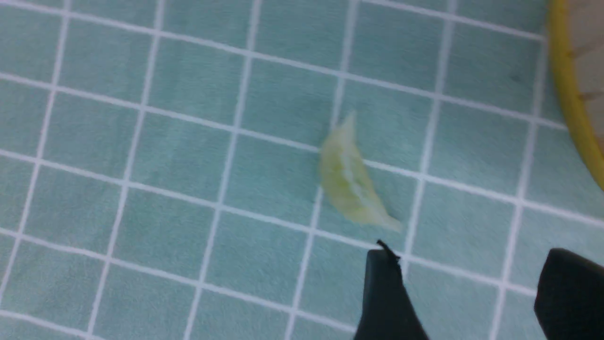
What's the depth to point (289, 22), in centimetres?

21.9 cm.

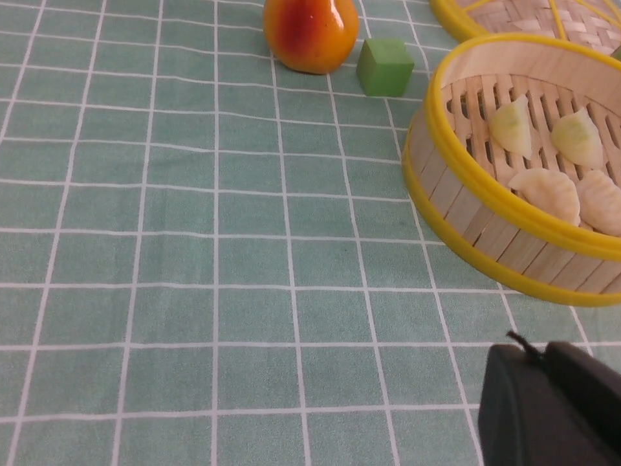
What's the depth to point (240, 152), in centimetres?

44.0 cm.

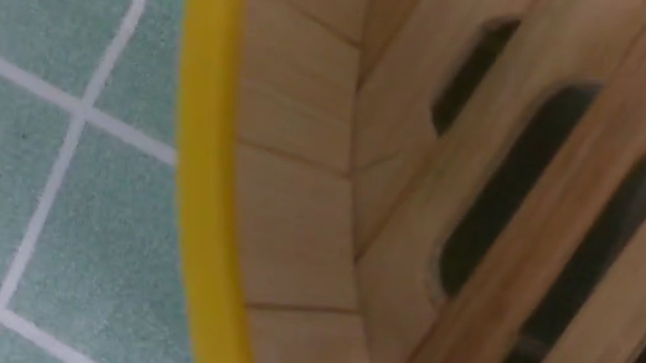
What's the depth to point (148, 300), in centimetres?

19.2 cm.

